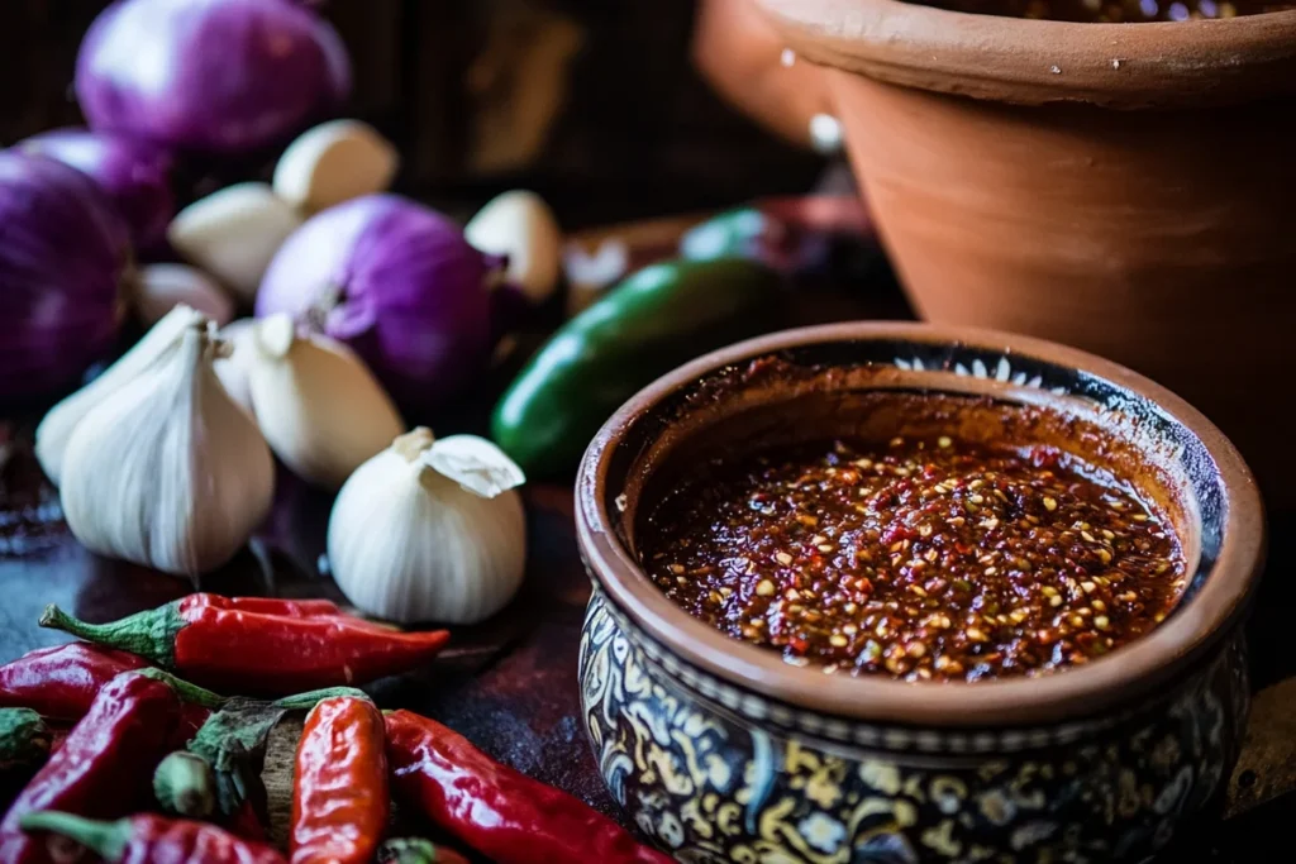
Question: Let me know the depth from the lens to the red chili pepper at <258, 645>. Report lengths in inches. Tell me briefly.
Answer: 15.1 inches from the camera.

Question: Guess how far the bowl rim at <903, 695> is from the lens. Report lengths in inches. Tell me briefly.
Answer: Around 12.4 inches.

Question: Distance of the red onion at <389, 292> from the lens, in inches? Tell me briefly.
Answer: 18.8 inches or so.

